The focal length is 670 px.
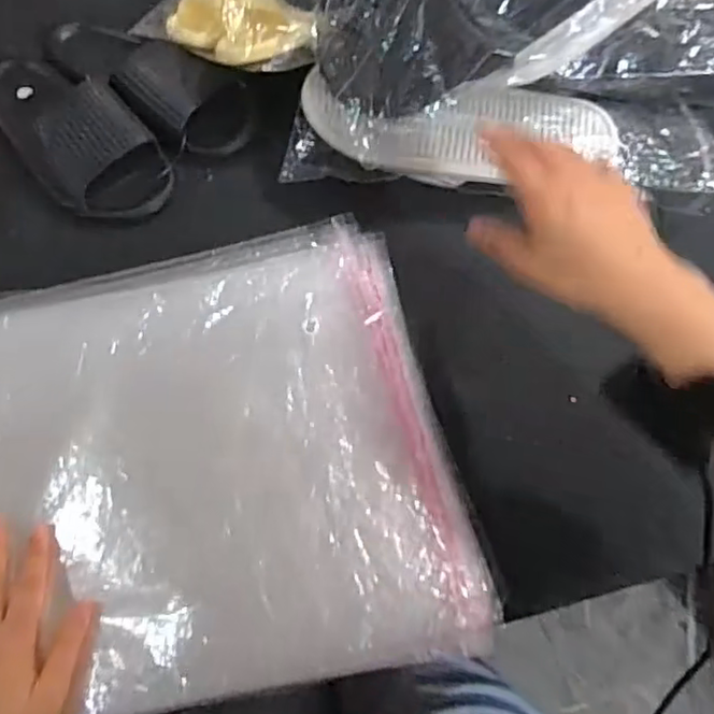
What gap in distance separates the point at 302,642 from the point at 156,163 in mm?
445

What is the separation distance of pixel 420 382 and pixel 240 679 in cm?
24.1

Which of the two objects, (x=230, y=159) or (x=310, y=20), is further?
(x=230, y=159)

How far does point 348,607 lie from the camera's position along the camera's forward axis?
46.5 cm

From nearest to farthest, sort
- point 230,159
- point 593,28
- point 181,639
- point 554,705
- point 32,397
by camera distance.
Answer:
1. point 181,639
2. point 32,397
3. point 593,28
4. point 230,159
5. point 554,705

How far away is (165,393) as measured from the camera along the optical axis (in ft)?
1.693

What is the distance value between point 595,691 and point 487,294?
0.888 metres

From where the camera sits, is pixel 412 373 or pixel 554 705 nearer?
pixel 412 373

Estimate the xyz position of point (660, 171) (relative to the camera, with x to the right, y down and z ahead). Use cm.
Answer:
(25.9, -16.1, 59.4)

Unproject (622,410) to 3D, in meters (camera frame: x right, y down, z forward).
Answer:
(0.168, 0.032, 0.457)

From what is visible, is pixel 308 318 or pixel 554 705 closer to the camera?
pixel 308 318

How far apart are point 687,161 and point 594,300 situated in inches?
10.40

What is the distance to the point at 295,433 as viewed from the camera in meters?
0.510

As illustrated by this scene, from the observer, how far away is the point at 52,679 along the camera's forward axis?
45.1 cm

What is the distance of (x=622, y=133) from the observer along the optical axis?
2.031 ft

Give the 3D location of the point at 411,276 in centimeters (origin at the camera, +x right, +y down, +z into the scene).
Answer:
(4.7, -7.1, 59.5)

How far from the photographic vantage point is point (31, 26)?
2.754 ft

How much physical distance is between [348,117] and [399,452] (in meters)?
0.292

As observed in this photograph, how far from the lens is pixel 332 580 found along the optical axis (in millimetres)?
471

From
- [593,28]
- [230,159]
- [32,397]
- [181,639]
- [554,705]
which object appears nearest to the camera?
[181,639]

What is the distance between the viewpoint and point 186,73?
63.6 cm

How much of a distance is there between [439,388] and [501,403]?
5.0 centimetres

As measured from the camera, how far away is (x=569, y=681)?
1.197 m
